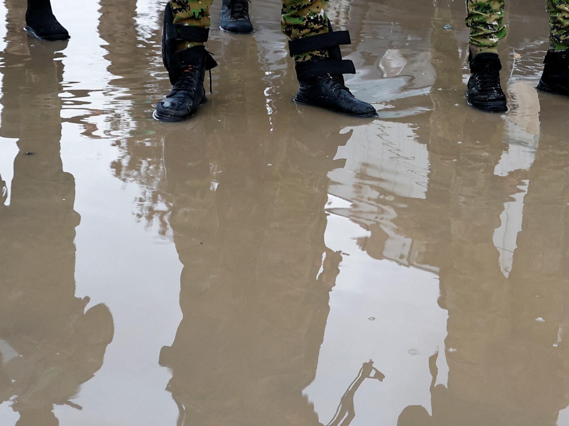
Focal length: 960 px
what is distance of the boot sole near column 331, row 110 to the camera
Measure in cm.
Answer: 296.5 cm
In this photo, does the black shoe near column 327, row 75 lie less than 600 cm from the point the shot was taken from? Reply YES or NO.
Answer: YES
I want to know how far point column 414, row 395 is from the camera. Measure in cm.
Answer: 174.3 cm
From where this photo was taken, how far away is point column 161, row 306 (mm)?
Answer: 1926 mm
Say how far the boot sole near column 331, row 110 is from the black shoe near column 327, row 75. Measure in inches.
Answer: 4.5 in
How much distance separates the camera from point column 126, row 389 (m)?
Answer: 1.729 m
